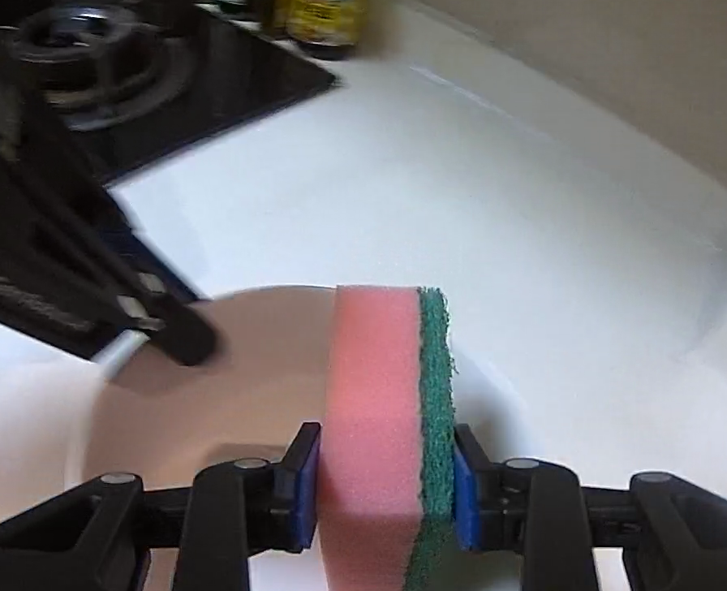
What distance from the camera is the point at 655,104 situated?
43.0 cm

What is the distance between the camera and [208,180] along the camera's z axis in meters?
0.383

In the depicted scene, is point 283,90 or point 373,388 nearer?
point 373,388

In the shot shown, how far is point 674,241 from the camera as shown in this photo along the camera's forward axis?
436 mm

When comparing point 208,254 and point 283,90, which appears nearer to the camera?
point 208,254

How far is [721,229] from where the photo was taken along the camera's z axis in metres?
0.430

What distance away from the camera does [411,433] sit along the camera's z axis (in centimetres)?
12.4

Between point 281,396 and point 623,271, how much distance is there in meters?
0.273

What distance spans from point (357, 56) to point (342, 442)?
49.1 centimetres

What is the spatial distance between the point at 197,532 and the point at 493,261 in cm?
32.5

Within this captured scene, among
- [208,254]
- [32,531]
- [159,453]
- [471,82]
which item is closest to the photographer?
[32,531]

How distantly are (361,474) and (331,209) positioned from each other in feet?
0.915

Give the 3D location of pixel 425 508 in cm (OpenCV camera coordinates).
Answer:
(1.2, 4.3, 11.7)

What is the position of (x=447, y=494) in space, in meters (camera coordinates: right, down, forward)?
(0.017, 0.040, 0.118)

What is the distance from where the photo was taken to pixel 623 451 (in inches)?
11.62

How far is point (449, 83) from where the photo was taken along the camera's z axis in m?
0.533

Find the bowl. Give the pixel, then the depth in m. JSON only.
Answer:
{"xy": [239, 352], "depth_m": 0.231}

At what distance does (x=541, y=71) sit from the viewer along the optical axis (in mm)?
477
